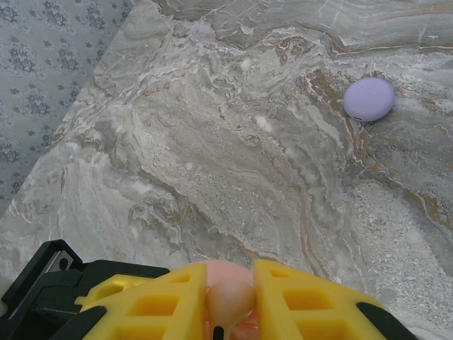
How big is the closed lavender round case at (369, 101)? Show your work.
True size ≈ 4.9 cm
Endpoints: (369, 77), (369, 122)
Size in pixels = 122 − 77 = 45 px
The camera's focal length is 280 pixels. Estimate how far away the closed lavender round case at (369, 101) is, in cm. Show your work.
Distance = focal length × true size / size in pixels = 280 × 4.9 / 45 = 30.5 cm
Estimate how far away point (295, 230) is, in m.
0.285
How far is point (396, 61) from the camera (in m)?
0.308
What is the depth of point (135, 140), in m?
0.445
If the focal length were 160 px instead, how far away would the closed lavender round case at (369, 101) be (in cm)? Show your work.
Distance = focal length × true size / size in pixels = 160 × 4.9 / 45 = 17.4 cm
